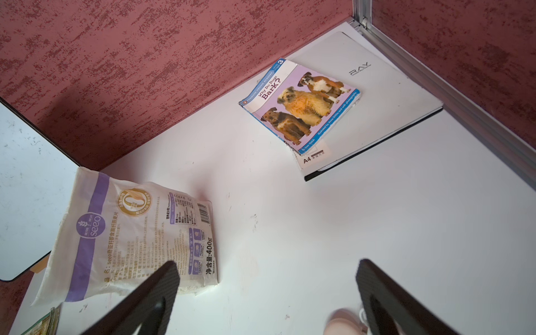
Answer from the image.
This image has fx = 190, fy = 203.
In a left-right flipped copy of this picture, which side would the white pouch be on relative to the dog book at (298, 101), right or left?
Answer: right
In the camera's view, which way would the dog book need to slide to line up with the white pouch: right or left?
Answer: left
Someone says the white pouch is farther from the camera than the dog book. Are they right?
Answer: no
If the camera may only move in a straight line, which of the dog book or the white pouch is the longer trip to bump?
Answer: the dog book
